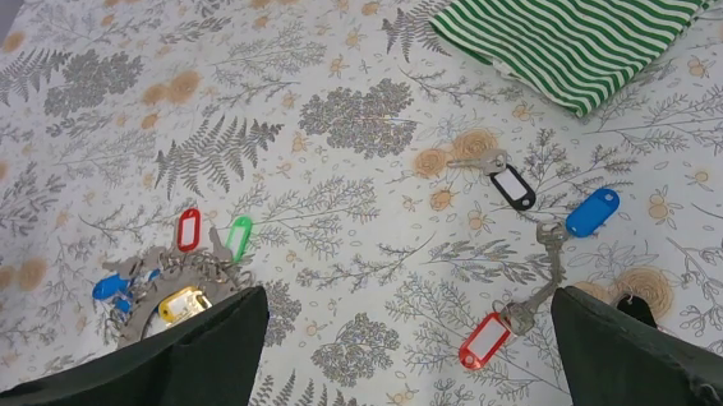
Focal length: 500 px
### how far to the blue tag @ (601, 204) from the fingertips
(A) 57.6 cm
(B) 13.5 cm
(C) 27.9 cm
(C)

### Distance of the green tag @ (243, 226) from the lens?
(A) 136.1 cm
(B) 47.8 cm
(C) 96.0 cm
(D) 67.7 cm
(B)

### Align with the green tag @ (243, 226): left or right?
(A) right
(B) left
(B)

